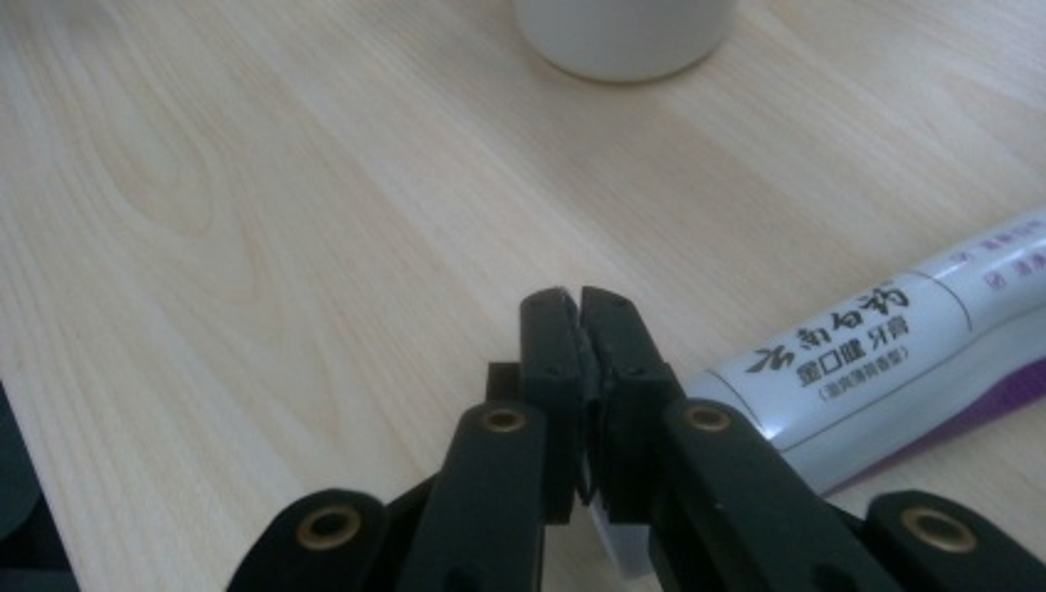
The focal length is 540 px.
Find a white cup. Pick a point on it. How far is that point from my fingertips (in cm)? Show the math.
Where the fingertips would meet: at (564, 327), depth ≈ 11.2 cm
White cup: at (613, 40), depth ≈ 14.7 cm
Ahead = object depth - fingertip depth = 14.7 - 11.2 = 3.5 cm
Right of the fingertips ≈ 1.6 cm
Down from the fingertips ≈ -7.7 cm
Total distance = sqrt(ahead^2 + right^2 + down^2) = sqrt(3.5^2 + 1.6^2 + (-7.7)^2) = 8.6 cm
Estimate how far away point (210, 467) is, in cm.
12.8
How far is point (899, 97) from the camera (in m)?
0.154
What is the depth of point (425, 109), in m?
0.168
